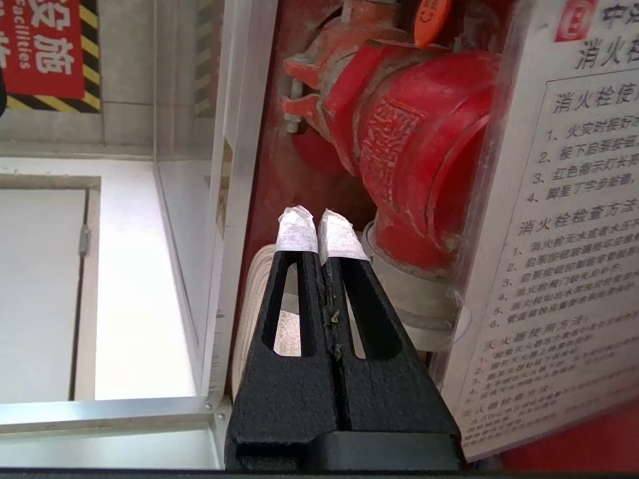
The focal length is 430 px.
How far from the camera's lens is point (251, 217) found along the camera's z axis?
432mm

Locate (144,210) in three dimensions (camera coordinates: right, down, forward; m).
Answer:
(-0.471, -0.079, 1.110)

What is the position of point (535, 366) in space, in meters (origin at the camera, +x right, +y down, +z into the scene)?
(0.085, 0.051, 0.178)

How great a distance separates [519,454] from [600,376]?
162 mm

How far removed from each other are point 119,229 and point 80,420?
2.067 ft

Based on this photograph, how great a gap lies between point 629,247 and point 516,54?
0.094 metres

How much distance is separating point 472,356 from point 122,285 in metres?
0.814

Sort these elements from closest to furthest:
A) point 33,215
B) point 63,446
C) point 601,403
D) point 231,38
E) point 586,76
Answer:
point 586,76, point 601,403, point 231,38, point 63,446, point 33,215

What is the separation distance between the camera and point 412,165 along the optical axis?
0.724 ft

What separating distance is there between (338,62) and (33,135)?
4.883 ft

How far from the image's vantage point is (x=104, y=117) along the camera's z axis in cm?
142.5

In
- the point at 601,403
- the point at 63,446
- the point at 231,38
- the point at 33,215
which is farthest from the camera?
the point at 33,215

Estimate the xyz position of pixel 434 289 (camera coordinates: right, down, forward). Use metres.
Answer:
(0.068, 0.030, 0.264)

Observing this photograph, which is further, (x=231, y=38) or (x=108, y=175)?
(x=108, y=175)

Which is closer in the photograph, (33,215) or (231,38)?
(231,38)

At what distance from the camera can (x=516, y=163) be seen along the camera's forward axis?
0.117m

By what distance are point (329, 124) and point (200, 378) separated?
0.412 metres

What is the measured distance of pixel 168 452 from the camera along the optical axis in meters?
0.494

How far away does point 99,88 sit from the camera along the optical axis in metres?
1.377

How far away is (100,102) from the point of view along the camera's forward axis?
1399 mm

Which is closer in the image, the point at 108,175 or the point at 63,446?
the point at 63,446

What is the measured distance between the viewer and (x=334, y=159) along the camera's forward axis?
438mm

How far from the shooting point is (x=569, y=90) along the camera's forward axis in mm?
111
